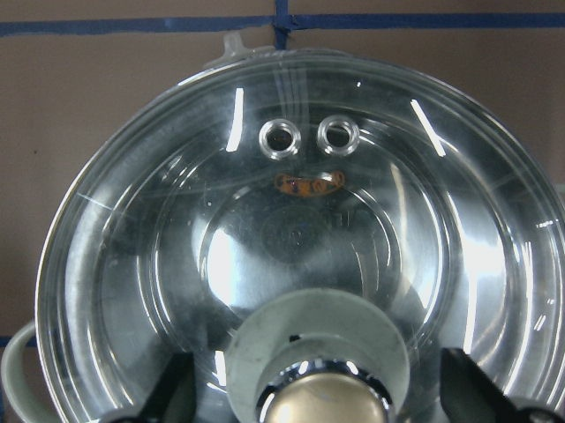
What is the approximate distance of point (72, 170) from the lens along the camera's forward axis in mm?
305

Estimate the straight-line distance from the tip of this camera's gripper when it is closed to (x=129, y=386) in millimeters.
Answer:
108

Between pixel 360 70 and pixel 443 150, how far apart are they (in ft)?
0.175

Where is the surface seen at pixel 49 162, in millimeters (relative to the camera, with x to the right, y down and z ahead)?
(-174, -36, 303)

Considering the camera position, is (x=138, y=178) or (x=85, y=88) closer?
(x=138, y=178)

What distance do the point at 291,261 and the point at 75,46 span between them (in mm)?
214

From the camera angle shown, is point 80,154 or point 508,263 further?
point 80,154

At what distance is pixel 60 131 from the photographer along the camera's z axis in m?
0.299

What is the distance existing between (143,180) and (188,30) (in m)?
0.149

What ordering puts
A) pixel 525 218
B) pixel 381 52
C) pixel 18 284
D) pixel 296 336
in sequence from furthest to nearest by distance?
pixel 18 284 > pixel 381 52 > pixel 525 218 > pixel 296 336

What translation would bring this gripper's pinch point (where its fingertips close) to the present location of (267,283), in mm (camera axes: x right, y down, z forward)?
(-24, -9, 119)

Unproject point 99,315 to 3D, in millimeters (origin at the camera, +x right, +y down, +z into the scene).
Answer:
(-90, 51, 199)

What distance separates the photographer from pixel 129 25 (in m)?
0.285

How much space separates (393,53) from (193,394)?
0.827ft

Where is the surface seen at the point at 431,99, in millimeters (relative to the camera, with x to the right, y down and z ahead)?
(61, -47, 172)

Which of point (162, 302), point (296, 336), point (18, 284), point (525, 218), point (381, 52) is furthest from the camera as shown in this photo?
point (18, 284)

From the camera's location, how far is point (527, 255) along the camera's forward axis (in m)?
0.187

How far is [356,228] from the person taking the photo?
27.2 centimetres

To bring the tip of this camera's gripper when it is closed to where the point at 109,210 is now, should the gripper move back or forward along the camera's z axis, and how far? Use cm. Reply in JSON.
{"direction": "forward", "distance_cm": 2.2}

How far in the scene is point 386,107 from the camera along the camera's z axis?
182mm

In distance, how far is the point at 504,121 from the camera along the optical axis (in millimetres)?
299

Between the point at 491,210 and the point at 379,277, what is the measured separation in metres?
0.105

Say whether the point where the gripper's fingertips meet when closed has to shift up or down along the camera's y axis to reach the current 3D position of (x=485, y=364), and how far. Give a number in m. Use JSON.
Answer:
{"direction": "down", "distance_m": 0.023}

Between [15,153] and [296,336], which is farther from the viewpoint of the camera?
[15,153]

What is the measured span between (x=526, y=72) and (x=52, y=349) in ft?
1.112

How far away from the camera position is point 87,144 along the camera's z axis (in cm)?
30.1

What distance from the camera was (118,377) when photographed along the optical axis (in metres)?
0.206
